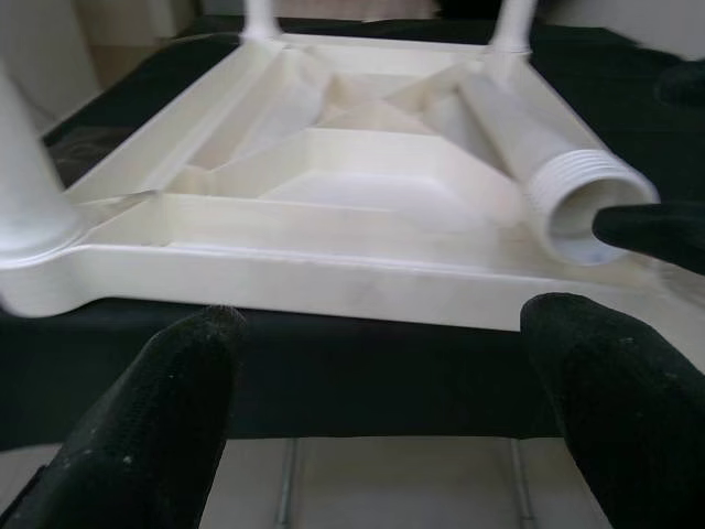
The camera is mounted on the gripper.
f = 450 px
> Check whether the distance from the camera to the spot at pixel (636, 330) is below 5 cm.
no
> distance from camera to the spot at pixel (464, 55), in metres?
about 0.550 m
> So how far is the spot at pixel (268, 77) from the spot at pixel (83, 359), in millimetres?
about 341 mm
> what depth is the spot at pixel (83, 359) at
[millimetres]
about 232 mm
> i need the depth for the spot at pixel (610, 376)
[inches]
about 2.8 in
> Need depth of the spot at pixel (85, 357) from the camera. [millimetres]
about 231 mm
